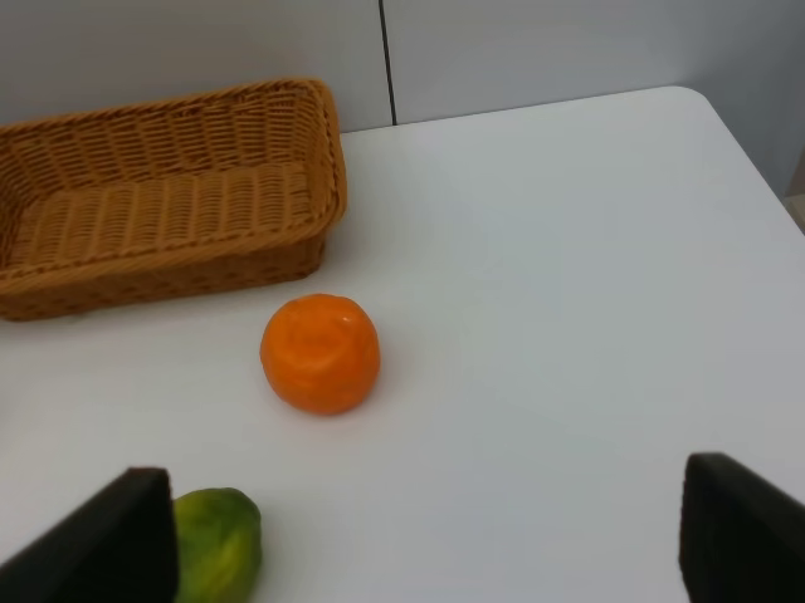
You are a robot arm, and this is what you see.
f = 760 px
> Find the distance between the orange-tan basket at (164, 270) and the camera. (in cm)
51.0 centimetres
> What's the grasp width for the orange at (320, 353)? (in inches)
2.8 inches
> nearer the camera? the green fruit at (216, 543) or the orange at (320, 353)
The green fruit
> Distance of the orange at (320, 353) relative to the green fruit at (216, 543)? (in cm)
12.3 centimetres
